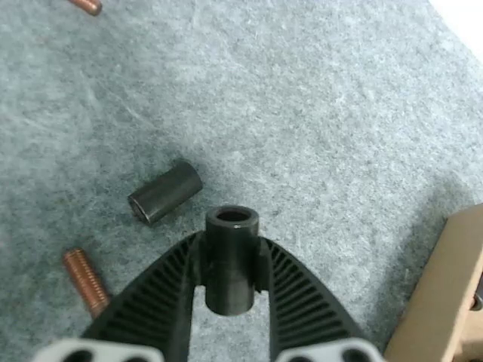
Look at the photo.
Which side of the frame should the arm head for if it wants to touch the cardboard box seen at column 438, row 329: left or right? right
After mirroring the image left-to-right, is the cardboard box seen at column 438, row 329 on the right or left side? left
